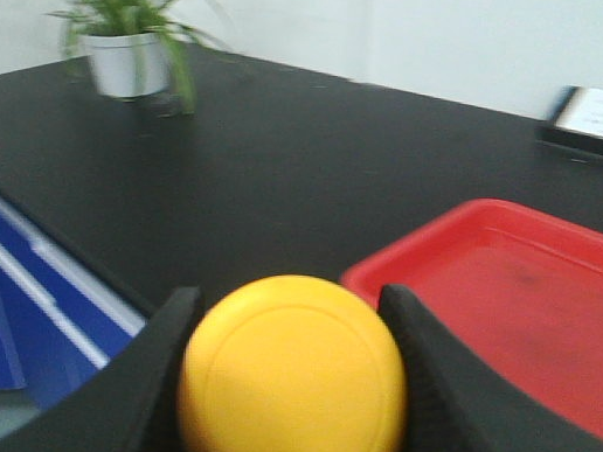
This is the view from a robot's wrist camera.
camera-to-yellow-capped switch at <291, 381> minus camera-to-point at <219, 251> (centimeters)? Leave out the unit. -58.3
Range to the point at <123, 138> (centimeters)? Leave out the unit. 101.4
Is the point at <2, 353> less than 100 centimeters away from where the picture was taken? no
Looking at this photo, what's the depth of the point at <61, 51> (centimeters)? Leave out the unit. 153.2
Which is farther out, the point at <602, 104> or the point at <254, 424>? point at <602, 104>
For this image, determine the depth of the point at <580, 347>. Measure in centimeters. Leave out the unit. 51.9
